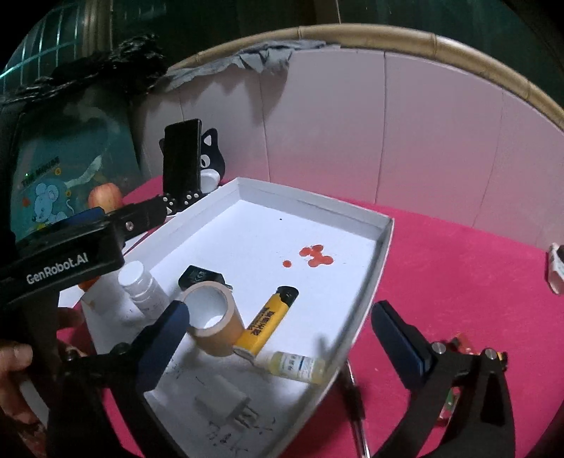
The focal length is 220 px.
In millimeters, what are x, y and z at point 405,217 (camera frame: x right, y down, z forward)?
(199, -31, 301)

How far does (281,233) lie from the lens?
291 mm

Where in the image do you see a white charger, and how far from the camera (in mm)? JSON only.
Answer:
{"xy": [225, 405], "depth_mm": 113}

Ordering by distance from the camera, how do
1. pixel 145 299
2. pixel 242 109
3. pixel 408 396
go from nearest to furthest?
pixel 408 396 < pixel 145 299 < pixel 242 109

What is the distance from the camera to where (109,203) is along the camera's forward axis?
0.33 meters

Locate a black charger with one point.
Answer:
[199,276]

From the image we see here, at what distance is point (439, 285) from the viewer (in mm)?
198

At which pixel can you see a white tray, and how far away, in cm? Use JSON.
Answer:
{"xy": [310, 197], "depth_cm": 29.4}

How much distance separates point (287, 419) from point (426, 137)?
367mm

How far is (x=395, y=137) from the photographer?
0.852 feet

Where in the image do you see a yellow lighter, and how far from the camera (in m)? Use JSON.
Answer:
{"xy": [268, 320], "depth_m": 0.169}

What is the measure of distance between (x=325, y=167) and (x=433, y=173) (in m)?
0.18

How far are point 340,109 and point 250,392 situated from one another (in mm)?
357

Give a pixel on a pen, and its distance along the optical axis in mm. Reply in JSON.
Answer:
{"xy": [356, 401], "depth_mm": 124}

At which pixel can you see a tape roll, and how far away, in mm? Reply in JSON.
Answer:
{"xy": [211, 313], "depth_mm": 192}

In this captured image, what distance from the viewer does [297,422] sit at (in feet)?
0.34

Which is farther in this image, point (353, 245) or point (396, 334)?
point (353, 245)

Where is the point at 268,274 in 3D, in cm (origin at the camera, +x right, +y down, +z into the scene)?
(-1.2, 4.1, 23.7)

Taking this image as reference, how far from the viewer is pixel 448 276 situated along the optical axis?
20.4cm

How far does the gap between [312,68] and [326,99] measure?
54 mm

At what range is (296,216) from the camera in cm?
31.6

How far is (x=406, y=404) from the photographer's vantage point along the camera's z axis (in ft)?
0.37

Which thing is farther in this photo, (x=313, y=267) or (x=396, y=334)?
(x=313, y=267)
